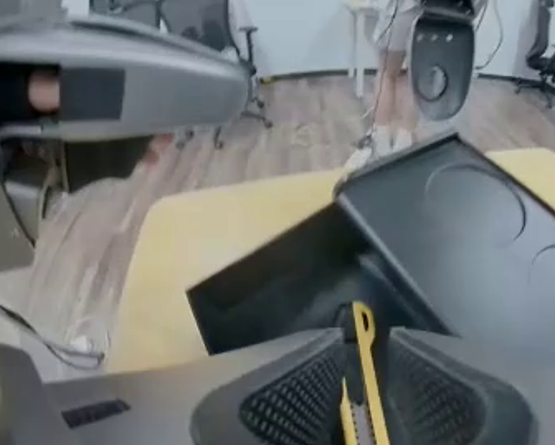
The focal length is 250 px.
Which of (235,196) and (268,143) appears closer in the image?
(235,196)

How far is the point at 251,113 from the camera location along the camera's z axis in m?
2.213

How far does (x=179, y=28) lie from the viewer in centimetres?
177.5

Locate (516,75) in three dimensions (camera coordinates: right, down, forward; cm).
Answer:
(288.0, -195.3, 189.8)

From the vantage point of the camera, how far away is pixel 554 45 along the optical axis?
1.237 metres

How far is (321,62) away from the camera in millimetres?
2442

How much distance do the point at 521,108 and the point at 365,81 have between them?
1.729m

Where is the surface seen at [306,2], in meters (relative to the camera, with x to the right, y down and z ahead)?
(0.121, -2.122, 1.972)

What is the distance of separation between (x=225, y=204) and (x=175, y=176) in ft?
5.952

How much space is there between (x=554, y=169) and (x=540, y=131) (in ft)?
7.651

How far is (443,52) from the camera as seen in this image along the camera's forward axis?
29.43 inches

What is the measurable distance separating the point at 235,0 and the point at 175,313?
290.8 centimetres

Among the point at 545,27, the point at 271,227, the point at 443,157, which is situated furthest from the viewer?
the point at 545,27

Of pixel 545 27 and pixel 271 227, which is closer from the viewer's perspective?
pixel 271 227

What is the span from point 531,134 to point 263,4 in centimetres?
285.1

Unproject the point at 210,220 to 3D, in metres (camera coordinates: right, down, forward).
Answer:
(-0.080, -0.002, 0.311)

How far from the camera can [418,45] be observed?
0.755m

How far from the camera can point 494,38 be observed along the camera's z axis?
1.695 m

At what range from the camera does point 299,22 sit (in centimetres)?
214.2

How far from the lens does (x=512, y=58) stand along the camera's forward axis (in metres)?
1.775

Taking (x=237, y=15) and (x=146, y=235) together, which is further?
(x=237, y=15)

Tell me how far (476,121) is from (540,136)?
649mm

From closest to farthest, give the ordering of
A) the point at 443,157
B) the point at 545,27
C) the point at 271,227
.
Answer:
the point at 443,157 < the point at 271,227 < the point at 545,27
